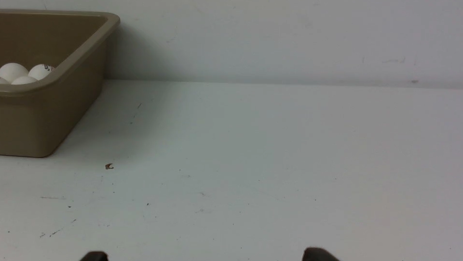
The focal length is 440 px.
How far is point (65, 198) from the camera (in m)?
0.392
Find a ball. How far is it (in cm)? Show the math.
Position in the image: (13, 70)
Edges: (0, 76), (23, 66)
Size in pixels = √((23 − 0)² + (76 − 66)²) = 25 px
Real size ≈ 3.1 cm
Depth = focal length × real size / size in pixels = 440 × 3.1 / 25 = 54.6 cm
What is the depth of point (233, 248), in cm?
33.5
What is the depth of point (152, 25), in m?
0.561
